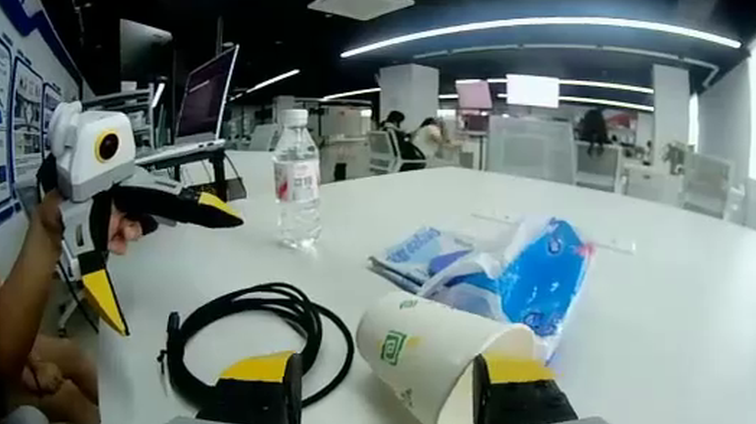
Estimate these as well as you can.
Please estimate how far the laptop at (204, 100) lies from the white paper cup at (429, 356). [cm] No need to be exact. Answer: Around 84 cm.
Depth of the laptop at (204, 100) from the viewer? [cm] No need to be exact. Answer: It's 68 cm away.
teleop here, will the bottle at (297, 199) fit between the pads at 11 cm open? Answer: Yes
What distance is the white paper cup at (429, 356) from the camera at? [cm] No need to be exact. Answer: Around 11 cm.
